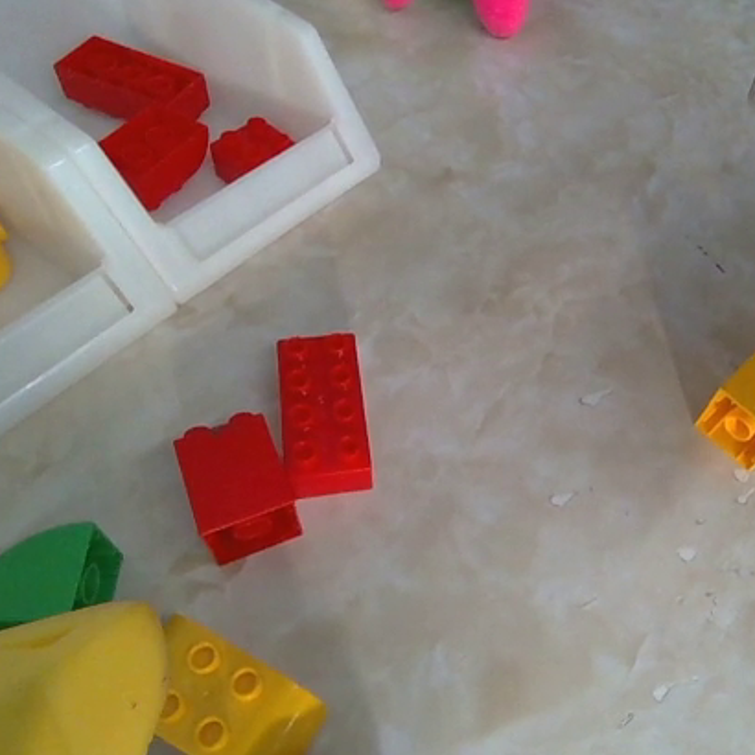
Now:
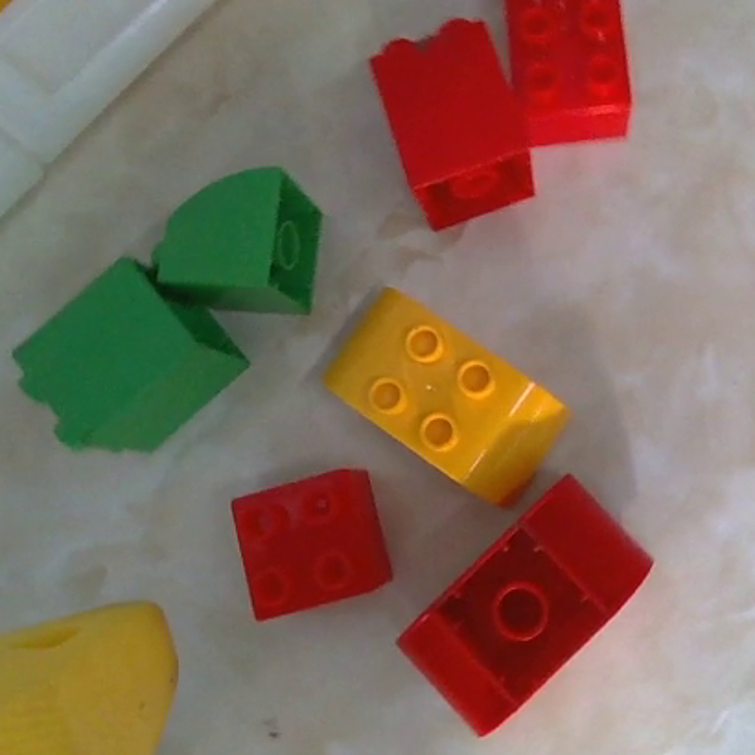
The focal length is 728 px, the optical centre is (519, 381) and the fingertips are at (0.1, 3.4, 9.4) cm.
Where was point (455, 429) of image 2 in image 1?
[225, 730]
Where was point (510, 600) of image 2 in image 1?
out of view
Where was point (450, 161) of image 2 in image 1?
[232, 512]
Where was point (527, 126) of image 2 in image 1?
[294, 484]
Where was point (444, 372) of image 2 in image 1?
[219, 680]
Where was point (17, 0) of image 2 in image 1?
out of view
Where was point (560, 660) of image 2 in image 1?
out of view
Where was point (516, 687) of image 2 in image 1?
out of view
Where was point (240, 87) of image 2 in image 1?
[61, 457]
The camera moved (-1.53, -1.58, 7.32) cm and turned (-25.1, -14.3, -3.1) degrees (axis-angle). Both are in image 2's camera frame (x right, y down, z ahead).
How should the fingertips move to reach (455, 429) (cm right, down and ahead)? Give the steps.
Match in image 1: (225, 730)
Lens distortion: small
With the camera's turn undone = (225, 730) rotated by (25.1, 14.3, 3.1) degrees = (432, 367)
Shift in y = 367 − 429 = -62 px
Pixels from centre = 367 − 381 = -14 px
Depth = (focal length × move down − pixels from centre × move ahead) ÷ shift = (728 × (-1.58) − (-14) × 7.32) ÷ (-62) = (-1150.24 − (-102.48)) ÷ (-62) = -1047.76 ÷ (-62) = 16.9 cm
Right of the camera = (x − centre x) × depth ÷ focal length = (455 − 519) × 16.9 ÷ 728 = -1.5 cm
Down from the camera = (y − centre y) × depth ÷ focal length = (429 − 381) × 16.9 ÷ 728 = 1.1 cm
Offset = (right, down, depth) − fingertips = (-1.5, 1.1, 16.9) − (0.1, 3.4, 9.4) = (-1.6, -2.3, 7.5) cm
Would closing now pinch that exact spot? no
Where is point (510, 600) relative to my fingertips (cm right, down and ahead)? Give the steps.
Match in image 1: out of view, so can't triangulate
Depth ≈ 17.5 cm
Right of the camera = (x − centre x) × depth ÷ focal length = (510 − 519) × 17.5 ÷ 728 = -0.2 cm
Down from the camera = (y − centre y) × depth ÷ focal length = (600 − 381) × 17.5 ÷ 728 = 5.3 cm
Offset = (right, down, depth) − fingertips = (-0.2, 5.3, 17.5) − (0.1, 3.4, 9.4) = (-0.3, 1.9, 8.1) cm
Would closing now pinch that exact spot? no
